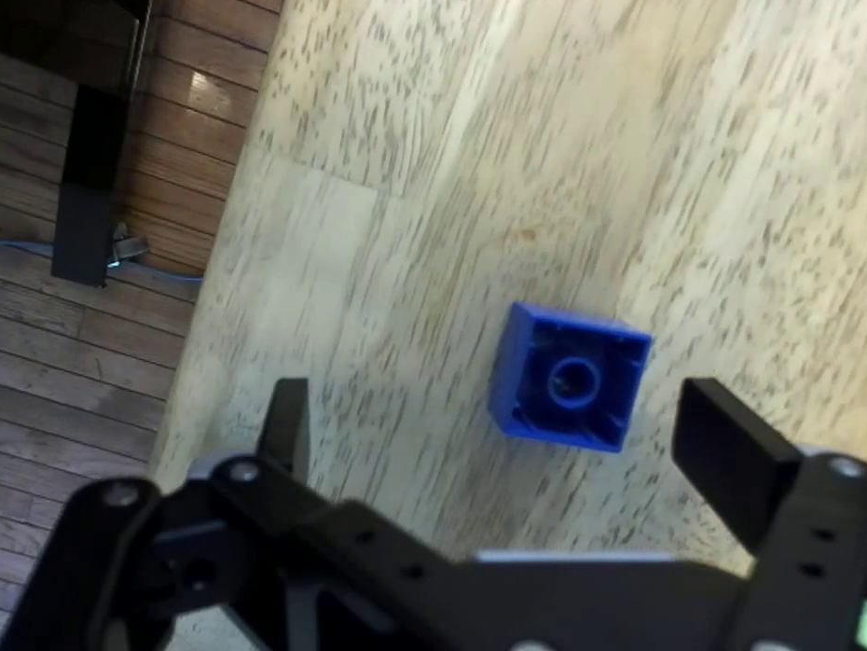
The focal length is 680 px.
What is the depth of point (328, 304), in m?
0.187
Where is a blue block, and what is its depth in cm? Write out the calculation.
Position in the image: (571, 355)
Opposite edges: (495, 364), (637, 392)
Apparent size = √((637 − 495)² + (392 − 364)²) = 145 px
Physical size ≈ 3.6 cm
Depth = focal length × physical size / apparent size = 680 × 3.6 / 145 = 16.9 cm
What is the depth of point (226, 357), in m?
0.191
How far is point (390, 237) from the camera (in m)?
0.183
